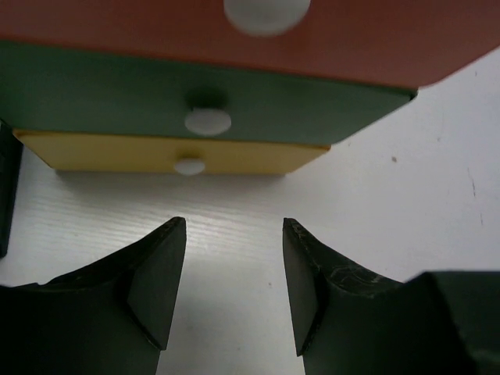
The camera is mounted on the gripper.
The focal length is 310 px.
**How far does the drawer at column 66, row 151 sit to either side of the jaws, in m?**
Left 0.100 m.

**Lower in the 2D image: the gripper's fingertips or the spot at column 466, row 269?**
The spot at column 466, row 269.

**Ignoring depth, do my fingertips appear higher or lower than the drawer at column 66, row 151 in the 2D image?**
Lower.

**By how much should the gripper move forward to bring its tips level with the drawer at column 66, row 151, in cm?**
5.0 cm.

